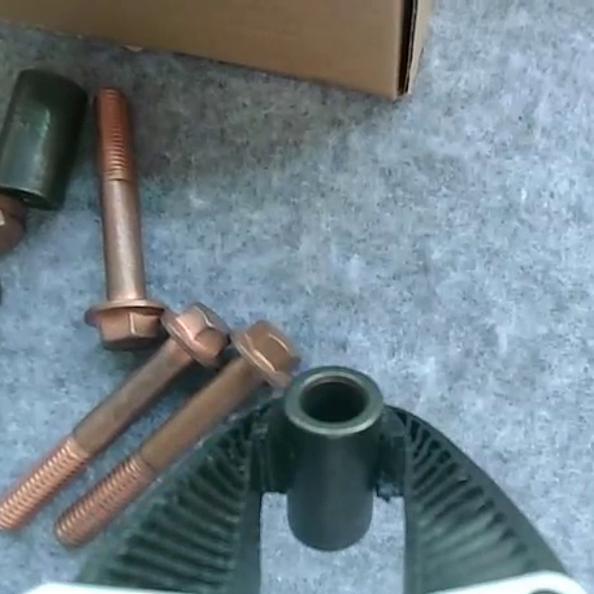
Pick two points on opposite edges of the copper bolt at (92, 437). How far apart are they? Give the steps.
Actual span ~ 7.5 cm
Edges: (2, 528), (216, 314)
Apparent span = sqrt((216 - 2)**2 + (528 - 314)**2) = 303 px
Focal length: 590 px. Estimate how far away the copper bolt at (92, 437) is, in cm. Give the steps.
Depth = focal length * actual span / apparent span = 590 * 7.5 / 303 = 14.6 cm
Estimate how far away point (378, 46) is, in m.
0.151
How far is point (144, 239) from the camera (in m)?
0.167
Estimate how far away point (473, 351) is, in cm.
15.9
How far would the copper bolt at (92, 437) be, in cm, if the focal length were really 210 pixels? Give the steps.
Depth = focal length * actual span / apparent span = 210 * 7.5 / 303 = 5.2 cm
